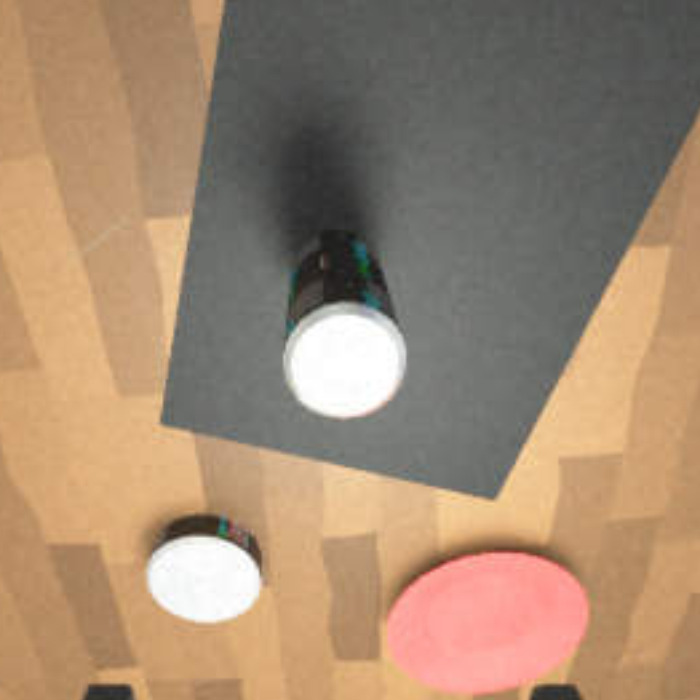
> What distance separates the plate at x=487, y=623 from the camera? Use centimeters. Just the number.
51.8
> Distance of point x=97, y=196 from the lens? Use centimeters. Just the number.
38.1
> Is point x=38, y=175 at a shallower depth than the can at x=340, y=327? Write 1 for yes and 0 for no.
0
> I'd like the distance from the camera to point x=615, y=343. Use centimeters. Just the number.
43.1
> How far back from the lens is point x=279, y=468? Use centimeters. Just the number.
45.4
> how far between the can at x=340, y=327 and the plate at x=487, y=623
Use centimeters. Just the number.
36.4
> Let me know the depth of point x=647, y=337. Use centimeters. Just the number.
43.1
